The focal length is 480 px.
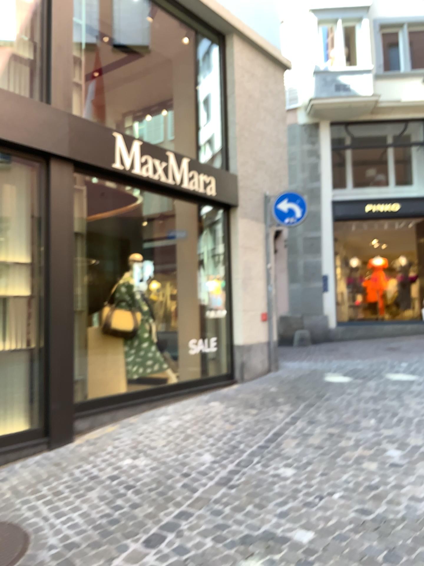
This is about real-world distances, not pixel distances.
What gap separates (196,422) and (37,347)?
1708mm

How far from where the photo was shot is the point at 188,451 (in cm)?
403

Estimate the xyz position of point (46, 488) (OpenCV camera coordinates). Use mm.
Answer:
(-1204, 1497, 3459)

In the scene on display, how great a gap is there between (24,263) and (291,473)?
9.39 feet

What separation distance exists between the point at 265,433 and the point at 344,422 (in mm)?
769

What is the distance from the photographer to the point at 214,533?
2.72 m

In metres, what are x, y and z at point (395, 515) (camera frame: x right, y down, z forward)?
(1.03, 1.32, 2.70)

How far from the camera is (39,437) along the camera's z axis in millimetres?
4379

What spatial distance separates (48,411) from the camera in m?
4.40

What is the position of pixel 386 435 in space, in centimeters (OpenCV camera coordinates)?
(145, 129, 399)

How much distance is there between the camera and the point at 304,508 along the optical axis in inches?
114

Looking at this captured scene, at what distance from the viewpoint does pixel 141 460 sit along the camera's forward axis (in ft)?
12.7

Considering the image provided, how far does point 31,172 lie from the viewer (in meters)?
4.41

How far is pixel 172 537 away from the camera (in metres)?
2.72

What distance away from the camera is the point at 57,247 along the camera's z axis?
4.48 metres
